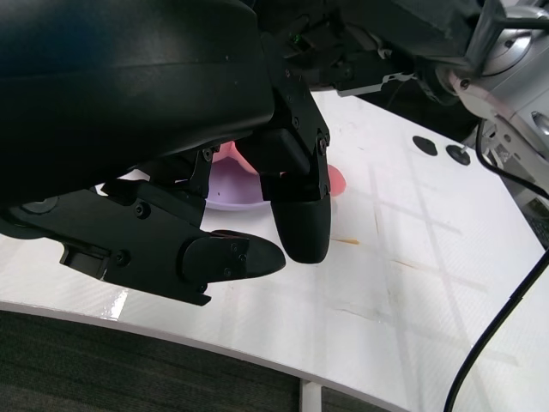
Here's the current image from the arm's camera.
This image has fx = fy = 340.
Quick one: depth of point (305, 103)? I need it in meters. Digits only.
0.127
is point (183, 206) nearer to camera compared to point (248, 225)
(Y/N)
Y
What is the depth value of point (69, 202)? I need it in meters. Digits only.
0.076
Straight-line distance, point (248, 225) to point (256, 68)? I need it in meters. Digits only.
0.294
